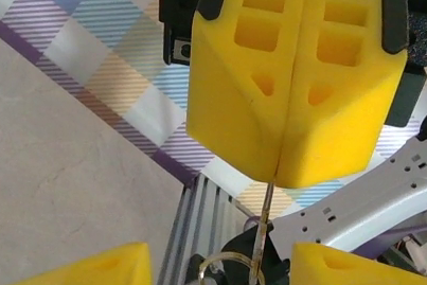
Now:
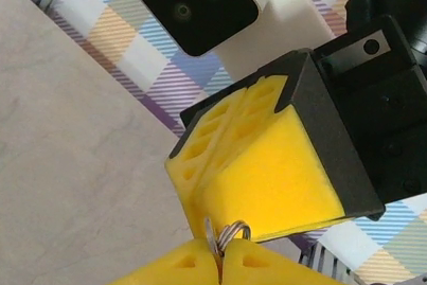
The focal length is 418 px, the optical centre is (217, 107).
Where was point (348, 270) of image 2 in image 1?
[230, 198]
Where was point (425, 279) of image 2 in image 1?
[303, 213]
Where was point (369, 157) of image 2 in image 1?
moved
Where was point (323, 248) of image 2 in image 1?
[206, 179]
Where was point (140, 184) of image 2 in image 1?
out of view
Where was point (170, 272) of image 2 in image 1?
on the gripper
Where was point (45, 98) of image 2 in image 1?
out of view
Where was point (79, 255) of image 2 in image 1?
out of view
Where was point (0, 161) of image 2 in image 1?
out of view
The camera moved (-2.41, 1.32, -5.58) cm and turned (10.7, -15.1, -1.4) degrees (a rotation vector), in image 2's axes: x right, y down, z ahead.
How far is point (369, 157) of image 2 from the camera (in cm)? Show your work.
In image 1: it moved, so can't triangulate
Depth by eye ≈ 15.7 cm
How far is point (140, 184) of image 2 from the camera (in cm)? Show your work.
In image 1: out of view, so can't triangulate
Depth by eye ≈ 58.3 cm
